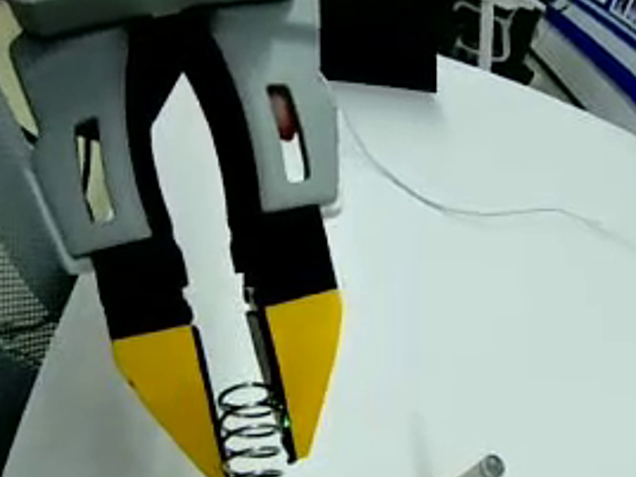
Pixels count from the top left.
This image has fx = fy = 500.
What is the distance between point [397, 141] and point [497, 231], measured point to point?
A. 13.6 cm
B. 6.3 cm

A

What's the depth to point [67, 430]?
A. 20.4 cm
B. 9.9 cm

A

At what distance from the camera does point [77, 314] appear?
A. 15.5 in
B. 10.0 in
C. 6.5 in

B

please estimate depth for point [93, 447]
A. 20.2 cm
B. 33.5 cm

A

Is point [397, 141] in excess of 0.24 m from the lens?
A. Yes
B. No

A

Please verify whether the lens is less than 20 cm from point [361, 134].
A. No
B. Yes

A

